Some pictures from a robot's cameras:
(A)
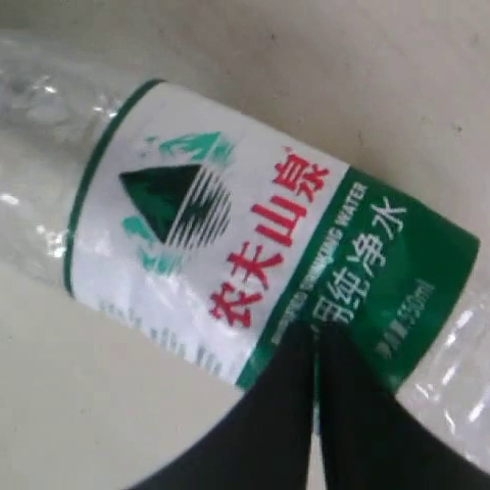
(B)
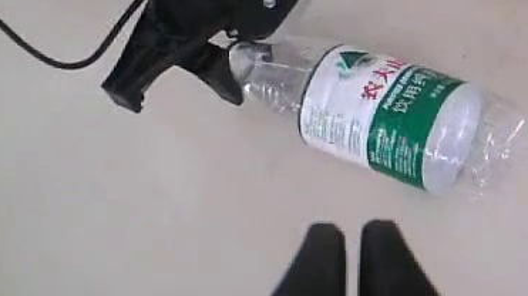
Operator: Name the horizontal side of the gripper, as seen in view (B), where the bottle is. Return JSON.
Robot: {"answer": "right"}
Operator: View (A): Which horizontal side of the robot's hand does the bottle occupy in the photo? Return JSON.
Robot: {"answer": "left"}
